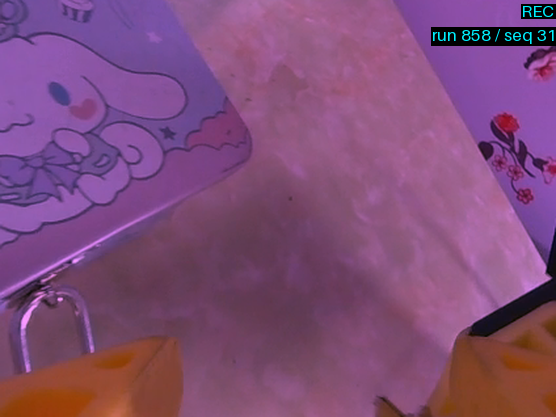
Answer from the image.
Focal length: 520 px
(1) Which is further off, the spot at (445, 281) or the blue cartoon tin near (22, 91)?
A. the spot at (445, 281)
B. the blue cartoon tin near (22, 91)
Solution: A.
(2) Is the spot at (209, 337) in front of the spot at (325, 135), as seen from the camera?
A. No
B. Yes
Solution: B.
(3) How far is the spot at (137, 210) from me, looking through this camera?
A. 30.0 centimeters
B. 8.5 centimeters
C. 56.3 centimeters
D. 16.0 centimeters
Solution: D.
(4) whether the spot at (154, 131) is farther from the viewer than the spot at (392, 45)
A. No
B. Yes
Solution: A.
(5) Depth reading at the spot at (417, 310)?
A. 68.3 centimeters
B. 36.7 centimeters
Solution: B.
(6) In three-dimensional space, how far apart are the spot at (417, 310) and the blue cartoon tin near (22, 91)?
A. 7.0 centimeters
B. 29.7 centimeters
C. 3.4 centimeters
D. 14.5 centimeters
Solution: B.
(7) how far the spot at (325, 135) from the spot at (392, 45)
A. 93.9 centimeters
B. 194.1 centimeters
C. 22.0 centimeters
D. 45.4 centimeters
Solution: C.
